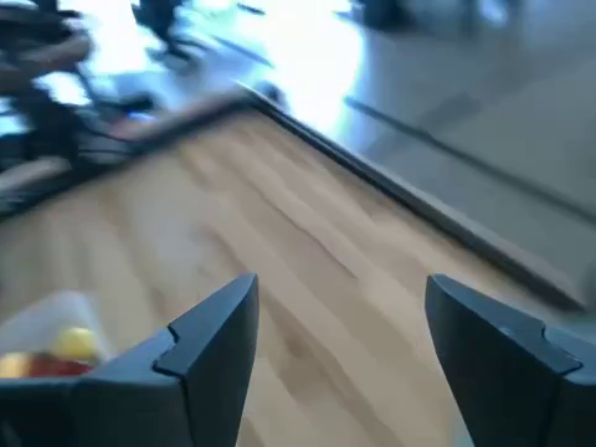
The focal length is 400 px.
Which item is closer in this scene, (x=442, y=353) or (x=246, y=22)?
(x=442, y=353)

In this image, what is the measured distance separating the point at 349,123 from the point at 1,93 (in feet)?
6.783

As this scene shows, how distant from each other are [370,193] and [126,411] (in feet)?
1.926

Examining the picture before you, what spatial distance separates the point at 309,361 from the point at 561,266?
1431 millimetres

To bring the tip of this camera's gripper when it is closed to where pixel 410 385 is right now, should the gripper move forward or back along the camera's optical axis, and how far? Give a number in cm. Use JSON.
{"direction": "forward", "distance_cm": 28.3}

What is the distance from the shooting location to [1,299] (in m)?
0.585

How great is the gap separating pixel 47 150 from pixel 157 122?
0.778ft

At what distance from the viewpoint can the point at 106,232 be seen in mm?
657

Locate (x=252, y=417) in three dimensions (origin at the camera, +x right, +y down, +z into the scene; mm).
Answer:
(-44, 190, 397)

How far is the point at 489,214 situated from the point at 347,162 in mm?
1308

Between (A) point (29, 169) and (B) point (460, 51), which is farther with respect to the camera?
(B) point (460, 51)

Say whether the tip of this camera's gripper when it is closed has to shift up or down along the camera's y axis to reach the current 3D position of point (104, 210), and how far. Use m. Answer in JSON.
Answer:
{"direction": "up", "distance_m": 0.040}

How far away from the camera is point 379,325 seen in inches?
17.52

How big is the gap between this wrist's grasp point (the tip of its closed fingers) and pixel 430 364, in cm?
34.0

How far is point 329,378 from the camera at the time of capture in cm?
41.2

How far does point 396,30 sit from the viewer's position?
11.415 feet

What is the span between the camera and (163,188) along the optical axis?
72.3 cm

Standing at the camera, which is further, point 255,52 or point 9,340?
point 255,52

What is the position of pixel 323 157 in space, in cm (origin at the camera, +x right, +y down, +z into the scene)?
(4.5, -11.6, 70.5)

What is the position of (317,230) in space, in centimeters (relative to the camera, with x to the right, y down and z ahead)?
(2.8, 1.0, 57.5)

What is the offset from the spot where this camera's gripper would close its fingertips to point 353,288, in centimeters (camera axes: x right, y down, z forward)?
(5.2, 6.1, 38.0)

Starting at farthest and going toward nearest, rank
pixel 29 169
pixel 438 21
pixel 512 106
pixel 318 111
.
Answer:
pixel 438 21 > pixel 318 111 > pixel 512 106 > pixel 29 169

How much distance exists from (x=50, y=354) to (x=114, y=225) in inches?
9.91

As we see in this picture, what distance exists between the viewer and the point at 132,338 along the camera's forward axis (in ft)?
1.618

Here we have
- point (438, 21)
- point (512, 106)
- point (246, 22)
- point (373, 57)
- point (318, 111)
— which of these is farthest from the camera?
point (246, 22)

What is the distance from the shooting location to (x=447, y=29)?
129.85 inches

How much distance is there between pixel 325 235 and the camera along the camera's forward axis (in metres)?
0.563
